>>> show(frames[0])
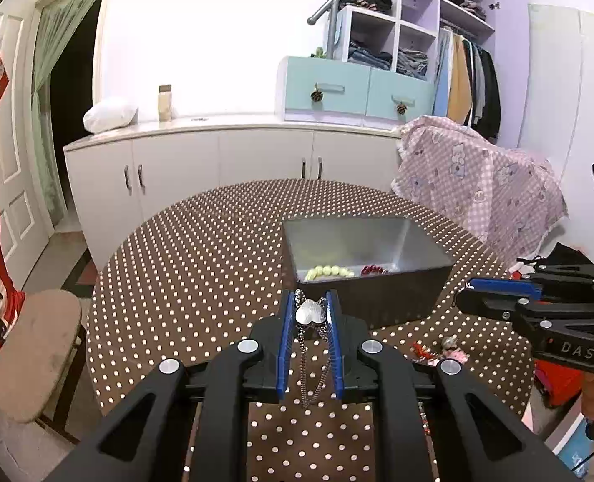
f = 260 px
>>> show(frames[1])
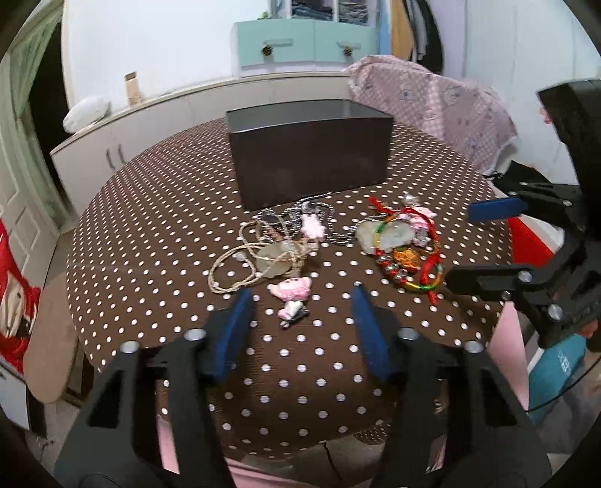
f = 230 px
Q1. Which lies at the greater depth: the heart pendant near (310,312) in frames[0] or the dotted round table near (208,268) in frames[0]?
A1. In terms of distance to the camera, between the heart pendant near (310,312) in frames[0] and the dotted round table near (208,268) in frames[0] the larger belongs to the dotted round table.

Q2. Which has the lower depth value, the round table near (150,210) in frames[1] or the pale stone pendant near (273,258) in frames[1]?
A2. Between the round table near (150,210) in frames[1] and the pale stone pendant near (273,258) in frames[1], the lens is nearest to the pale stone pendant.

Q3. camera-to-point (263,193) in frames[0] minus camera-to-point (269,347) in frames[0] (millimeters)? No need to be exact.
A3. Point (263,193) in frames[0] is more remote from the camera than point (269,347) in frames[0] by 387 mm.

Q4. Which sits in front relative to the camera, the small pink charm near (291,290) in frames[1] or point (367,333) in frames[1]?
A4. Of the small pink charm near (291,290) in frames[1] and point (367,333) in frames[1], the shallower in depth is point (367,333) in frames[1].

